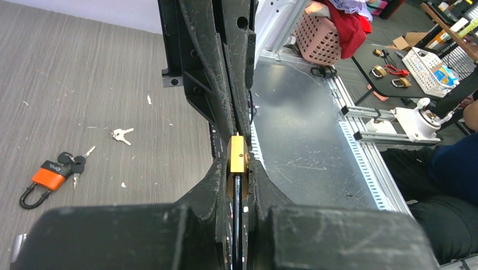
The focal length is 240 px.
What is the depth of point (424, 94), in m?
1.253
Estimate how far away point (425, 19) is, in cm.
469.2
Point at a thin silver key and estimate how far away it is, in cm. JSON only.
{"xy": [87, 154], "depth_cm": 49.2}
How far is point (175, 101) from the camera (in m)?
0.647
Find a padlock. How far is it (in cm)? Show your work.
Pixel: (52, 174)
Edges: (33, 177), (50, 192)
Apparent size = √((50 - 33)² + (192 - 177)²) = 23 px
Physical size ≈ 3.8 cm
Distance = focal length · physical size / apparent size = 240 · 3.8 / 23 = 39.7 cm
